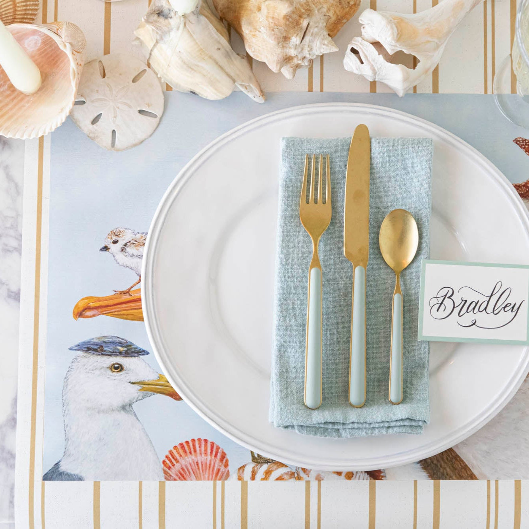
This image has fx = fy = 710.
**Question:** Looking at this photo, what's the depth of the gold spoon?
**Answer:** 58.9 cm

**Question:** Work out how far point x=335, y=239 is from the camera's viewpoint.
**Answer:** 59.3 cm

**Question:** I want to know how far the gold fork is from the camera.
**Answer:** 57.4 cm

